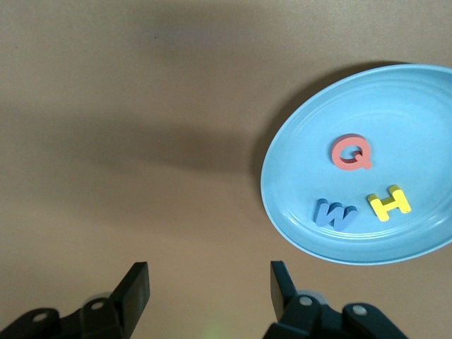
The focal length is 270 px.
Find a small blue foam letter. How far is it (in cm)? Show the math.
Pixel: (328, 213)
Edge pixels: (316, 211), (352, 220)
Apparent size = √((352 − 316)² + (220 − 211)²) = 37 px
Physical size ≈ 3.8 cm
Distance = focal length × physical size ÷ apparent size = 270 × 3.8 ÷ 37 = 27.7 cm
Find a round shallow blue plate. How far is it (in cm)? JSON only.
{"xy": [397, 106], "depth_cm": 21.7}
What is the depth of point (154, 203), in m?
0.306
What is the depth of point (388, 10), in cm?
19.0
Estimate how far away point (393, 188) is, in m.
0.251
